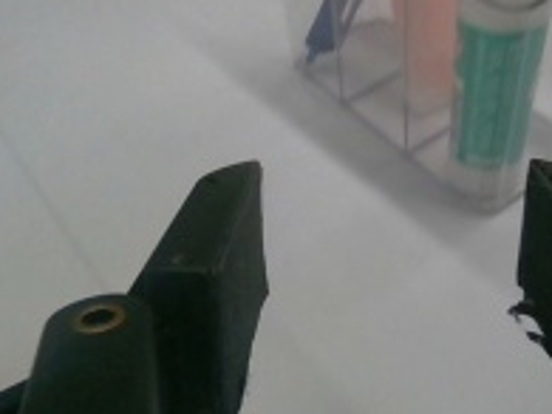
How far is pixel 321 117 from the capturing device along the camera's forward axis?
0.861ft

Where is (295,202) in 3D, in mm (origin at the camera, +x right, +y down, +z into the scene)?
(8, -2, 234)

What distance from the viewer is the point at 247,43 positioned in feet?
0.999

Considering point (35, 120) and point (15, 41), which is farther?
point (15, 41)

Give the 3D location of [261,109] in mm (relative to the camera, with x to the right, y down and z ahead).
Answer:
(-5, -43, 271)

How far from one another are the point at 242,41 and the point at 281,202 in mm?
110

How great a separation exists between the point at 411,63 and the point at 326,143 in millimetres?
61

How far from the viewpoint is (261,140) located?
25.8 cm

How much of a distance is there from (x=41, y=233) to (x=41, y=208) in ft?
0.045

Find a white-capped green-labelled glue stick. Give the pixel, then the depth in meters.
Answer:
[499,49], 0.166 meters

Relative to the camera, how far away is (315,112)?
26.5 cm

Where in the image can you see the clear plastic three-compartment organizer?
[476,7]

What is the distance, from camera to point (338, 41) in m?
0.239

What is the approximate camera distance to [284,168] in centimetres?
24.5

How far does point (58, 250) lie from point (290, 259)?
3.41 inches

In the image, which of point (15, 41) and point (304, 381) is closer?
point (304, 381)

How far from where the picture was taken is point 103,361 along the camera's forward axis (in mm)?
63

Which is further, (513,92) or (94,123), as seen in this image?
(94,123)

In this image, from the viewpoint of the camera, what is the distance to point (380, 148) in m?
0.245
